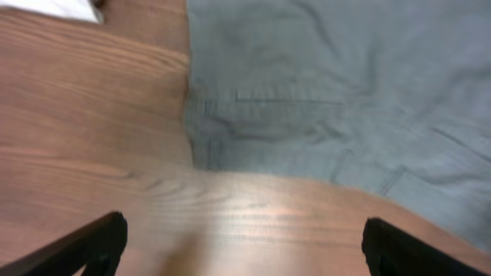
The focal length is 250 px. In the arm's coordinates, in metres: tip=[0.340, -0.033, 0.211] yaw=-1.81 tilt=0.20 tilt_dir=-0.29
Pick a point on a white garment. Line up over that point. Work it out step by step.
White garment: at (77, 11)
Where the gripper would land: (244, 121)
Gap right in the picture ≈ -0.164 m
Gap up in the picture ≈ 0.115 m
Picture right, in the arm's axes = (cos(yaw), sin(yaw)) = (cos(-1.81), sin(-1.81)) = (-0.237, -0.972)
Picture up, in the arm's axes = (-sin(yaw), cos(yaw)) = (0.972, -0.237)
Move = gap right × picture right + gap up × picture up = -0.164 × (-0.237, -0.972) + 0.115 × (0.972, -0.237) = (0.151, 0.132) m
Goal = tip + move = (0.340, -0.033) + (0.151, 0.132) = (0.491, 0.099) m
Length of the move = √(0.151² + 0.132²) = 0.201 m
Already lined up (within 0.02 m)? 0.201 ≥ 0.02, so no
